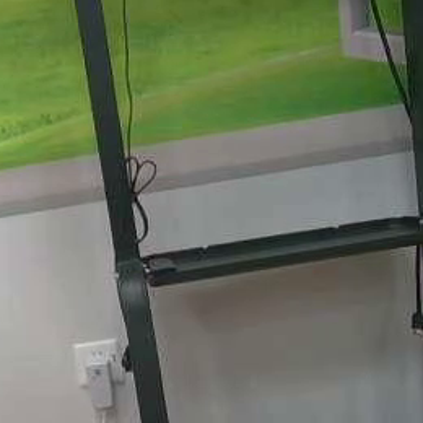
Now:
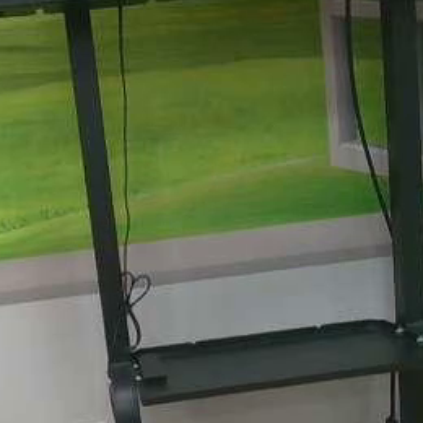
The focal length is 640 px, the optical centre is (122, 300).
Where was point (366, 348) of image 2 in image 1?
[388, 230]
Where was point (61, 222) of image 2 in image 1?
[63, 126]
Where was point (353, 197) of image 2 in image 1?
[369, 90]
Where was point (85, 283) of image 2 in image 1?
[90, 191]
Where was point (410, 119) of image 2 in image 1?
out of view
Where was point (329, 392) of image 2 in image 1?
[350, 300]
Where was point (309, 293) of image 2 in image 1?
[326, 194]
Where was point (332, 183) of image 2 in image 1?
[346, 74]
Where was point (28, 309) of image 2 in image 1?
[32, 220]
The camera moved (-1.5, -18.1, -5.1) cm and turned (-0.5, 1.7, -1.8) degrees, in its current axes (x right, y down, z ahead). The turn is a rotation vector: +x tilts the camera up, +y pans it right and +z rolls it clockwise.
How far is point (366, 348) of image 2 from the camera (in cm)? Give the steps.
In image 1: (388, 230)
Lens distortion: small
With the camera's turn undone = (388, 230) rotated by (0.5, -1.7, 1.8) degrees = (368, 233)
Disparity in y = 233 - 348 = -115 px
Pixels from centre = 233 - 300 = -67 px
Depth = (focal length * move down - pixels from centre * move ahead) / disparity = (640 * (-18.1) - (-67) * (-5.1)) / (-115) = (-11584 - 341.7) / (-115) = -11925.7 / (-115) = 103.7 cm
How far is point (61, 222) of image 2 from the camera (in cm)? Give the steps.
In image 1: (63, 126)
Lens distortion: small
With the camera's turn undone = (63, 126) rotated by (0.5, -1.7, 1.8) degrees = (49, 117)
Disparity in y = 117 - 222 = -105 px
Pixels from centre = 117 - 300 = -183 px
Depth = (focal length * move down - pixels from centre * move ahead) / disparity = (640 * (-18.1) - (-183) * (-5.1)) / (-105) = (-11584 - 933.3) / (-105) = -12517.3 / (-105) = 119.2 cm
